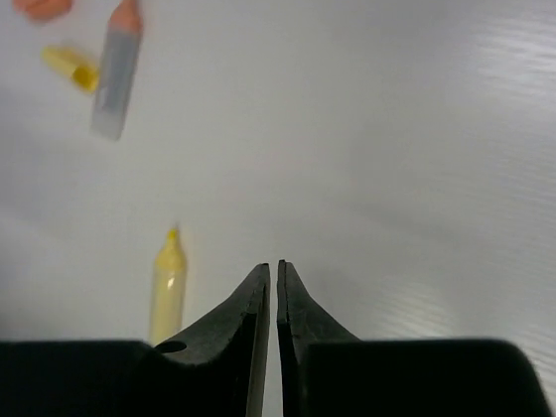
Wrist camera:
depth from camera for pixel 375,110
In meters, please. About 0.213 meters from the camera.
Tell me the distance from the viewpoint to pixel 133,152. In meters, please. Estimated at 0.289 meters.
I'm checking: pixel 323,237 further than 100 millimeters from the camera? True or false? true
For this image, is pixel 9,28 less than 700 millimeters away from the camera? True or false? true
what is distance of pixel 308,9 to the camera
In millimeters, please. The depth is 222 millimeters.
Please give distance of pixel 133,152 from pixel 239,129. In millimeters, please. Close to 91 millimeters.
